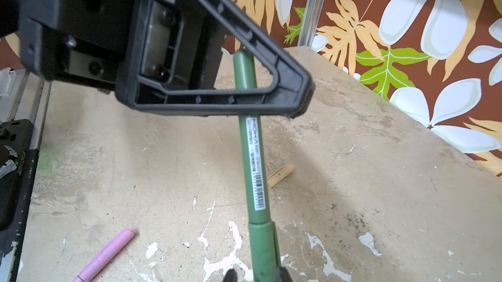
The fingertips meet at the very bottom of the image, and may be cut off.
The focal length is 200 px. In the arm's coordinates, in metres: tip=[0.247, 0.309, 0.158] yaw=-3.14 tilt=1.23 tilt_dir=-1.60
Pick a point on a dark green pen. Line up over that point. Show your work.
Dark green pen: at (252, 160)
Where the gripper would land: (252, 280)
Gap right in the picture ≈ -0.003 m
Gap up in the picture ≈ 0.039 m
Picture right, in the arm's axes = (cos(yaw), sin(yaw)) = (cos(-3.14), sin(-3.14)) = (-1.000, -0.002)
Picture up, in the arm's axes = (-sin(yaw), cos(yaw)) = (0.002, -1.000)
Move = gap right * picture right + gap up * picture up = -0.003 * (-1.000, -0.002) + 0.039 * (0.002, -1.000) = (0.003, -0.039) m
New position = tip + move = (0.247, 0.309) + (0.003, -0.039) = (0.250, 0.270) m
Distance to move = sqrt(0.003^2 + (-0.039)^2) = 0.039 m
Lined up before moving (within 0.02 m)? 0.039 >= 0.02, so no
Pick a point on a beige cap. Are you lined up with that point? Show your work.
Beige cap: at (280, 174)
Where the gripper would land: (252, 280)
Gap right in the picture ≈ 0.055 m
Gap up in the picture ≈ 0.176 m
Picture right, in the arm's axes = (cos(yaw), sin(yaw)) = (cos(-3.14), sin(-3.14)) = (-1.000, -0.002)
Picture up, in the arm's axes = (-sin(yaw), cos(yaw)) = (0.002, -1.000)
Move = gap right * picture right + gap up * picture up = 0.055 * (-1.000, -0.002) + 0.176 * (0.002, -1.000) = (-0.055, -0.176) m
New position = tip + move = (0.247, 0.309) + (-0.055, -0.176) = (0.192, 0.133) m
Distance to move = sqrt((-0.055)^2 + (-0.176)^2) = 0.184 m
Lined up (within 0.02 m)? 0.184 >= 0.02, so no
